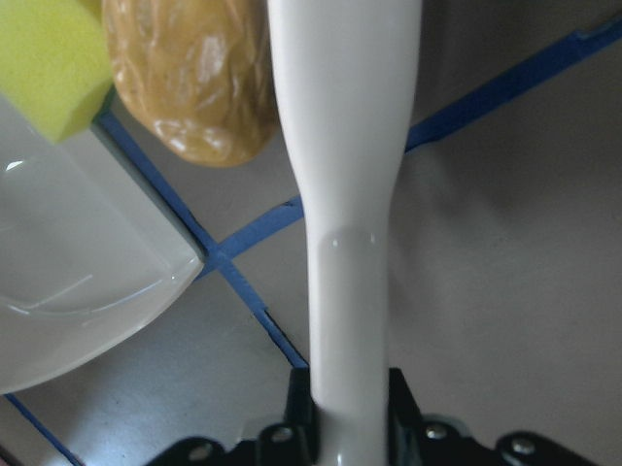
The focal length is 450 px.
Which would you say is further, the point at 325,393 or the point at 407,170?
the point at 407,170

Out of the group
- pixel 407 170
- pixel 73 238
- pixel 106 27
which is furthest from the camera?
pixel 73 238

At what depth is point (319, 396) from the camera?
12.8 centimetres

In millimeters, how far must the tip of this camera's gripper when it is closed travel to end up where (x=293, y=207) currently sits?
85

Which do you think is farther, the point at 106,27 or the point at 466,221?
the point at 466,221

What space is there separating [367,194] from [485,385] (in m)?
0.150

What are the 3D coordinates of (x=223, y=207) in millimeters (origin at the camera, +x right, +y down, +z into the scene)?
(-44, -11, 213)

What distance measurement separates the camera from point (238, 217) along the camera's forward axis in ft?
0.701

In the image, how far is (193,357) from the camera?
26.6cm

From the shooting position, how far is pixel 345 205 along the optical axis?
0.397ft

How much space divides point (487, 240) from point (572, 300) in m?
0.045

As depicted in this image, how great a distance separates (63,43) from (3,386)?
0.174m

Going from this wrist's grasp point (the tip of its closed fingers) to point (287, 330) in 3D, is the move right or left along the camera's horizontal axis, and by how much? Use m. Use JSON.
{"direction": "left", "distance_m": 0.026}

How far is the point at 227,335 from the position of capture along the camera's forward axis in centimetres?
25.0

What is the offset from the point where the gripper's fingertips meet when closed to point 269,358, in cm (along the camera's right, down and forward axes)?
(-3.7, 1.2, 9.1)

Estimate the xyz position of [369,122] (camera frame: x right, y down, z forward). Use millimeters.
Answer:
(14, -28, 116)

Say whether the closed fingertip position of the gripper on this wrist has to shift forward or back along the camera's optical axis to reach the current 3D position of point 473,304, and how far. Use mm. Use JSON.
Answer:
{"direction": "forward", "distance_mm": 43}

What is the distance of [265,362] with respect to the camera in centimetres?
25.2

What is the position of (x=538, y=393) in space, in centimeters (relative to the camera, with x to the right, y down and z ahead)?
(10.7, 7.9, 21.6)

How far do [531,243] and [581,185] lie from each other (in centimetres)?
2.9

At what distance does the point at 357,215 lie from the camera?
0.122 metres

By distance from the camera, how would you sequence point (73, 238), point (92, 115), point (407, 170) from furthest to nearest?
point (73, 238), point (92, 115), point (407, 170)

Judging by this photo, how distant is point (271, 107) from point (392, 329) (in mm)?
124

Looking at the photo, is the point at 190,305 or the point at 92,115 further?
the point at 190,305

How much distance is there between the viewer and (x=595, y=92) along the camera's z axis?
0.153m

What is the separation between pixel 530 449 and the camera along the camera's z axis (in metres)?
0.103

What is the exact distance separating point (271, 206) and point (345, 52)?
0.343ft
